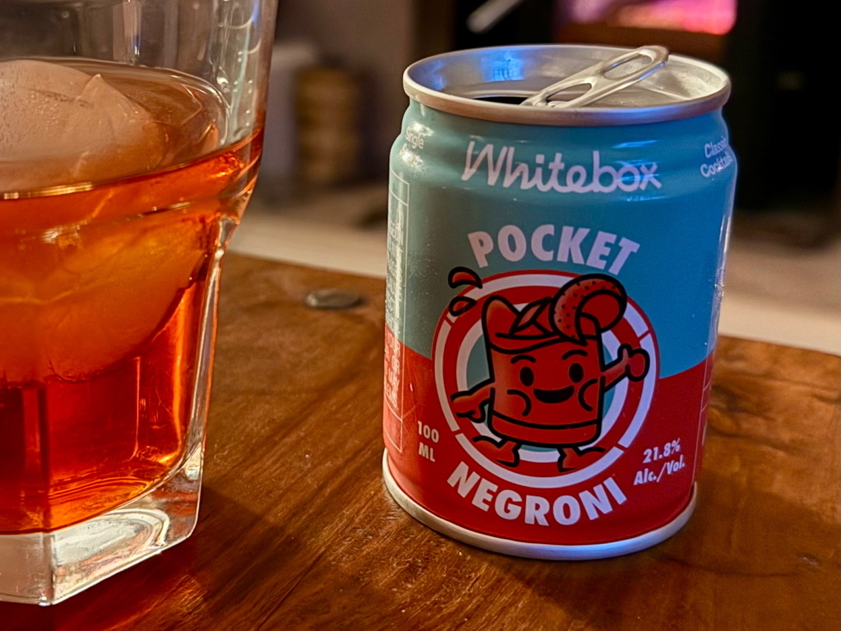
Prompt: Please work out how wide the small drink can at pixel x=555, y=296 is. (Unit: m)
Response: 0.048 meters

Prompt: Of the large ice sphere and the can lid, which sits deeper in the scene?
Response: The can lid

Prompt: If I set the can lid beside the small drink can at pixel x=555, y=296, which one is bigger?
Response: The small drink can

